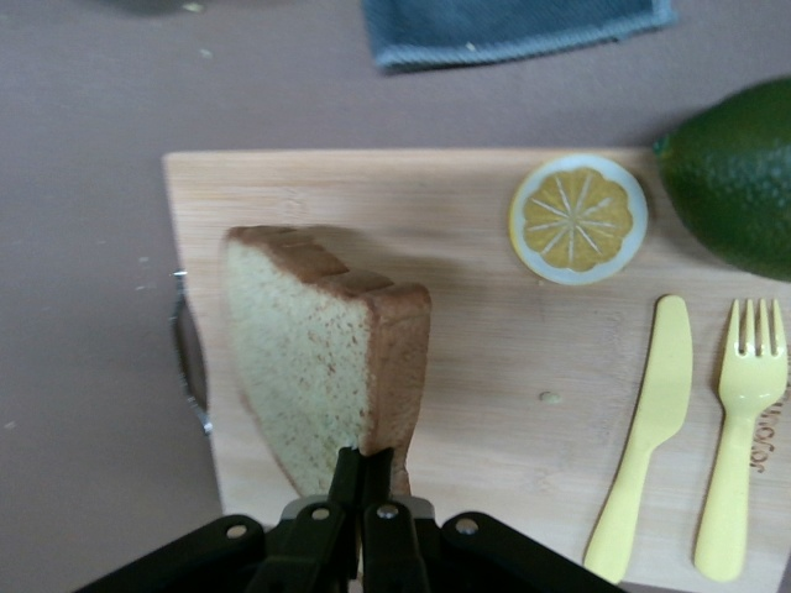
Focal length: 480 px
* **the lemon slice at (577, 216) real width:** 0.058 m.
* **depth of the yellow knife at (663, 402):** 0.231 m.
